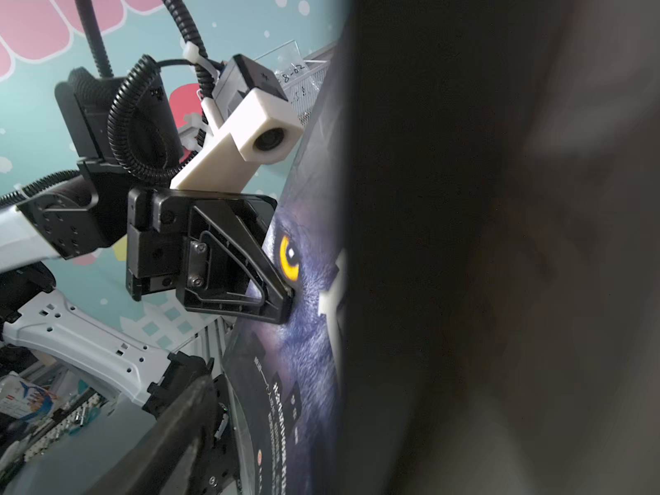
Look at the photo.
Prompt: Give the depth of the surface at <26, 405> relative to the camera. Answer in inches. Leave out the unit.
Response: 26.9

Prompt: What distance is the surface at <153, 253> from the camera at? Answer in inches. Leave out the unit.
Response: 6.2

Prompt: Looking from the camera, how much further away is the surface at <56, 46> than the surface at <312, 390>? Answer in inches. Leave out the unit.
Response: 13.8

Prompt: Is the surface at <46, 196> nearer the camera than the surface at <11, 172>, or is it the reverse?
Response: surface at <46, 196>

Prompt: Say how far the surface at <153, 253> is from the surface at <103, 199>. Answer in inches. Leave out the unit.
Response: 5.1

